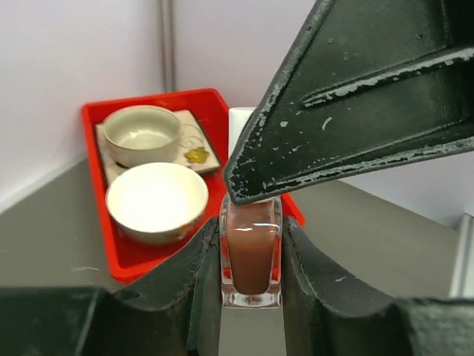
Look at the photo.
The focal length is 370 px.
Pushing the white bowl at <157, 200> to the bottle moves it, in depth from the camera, closer
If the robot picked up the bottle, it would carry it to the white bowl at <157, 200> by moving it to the left in the frame.
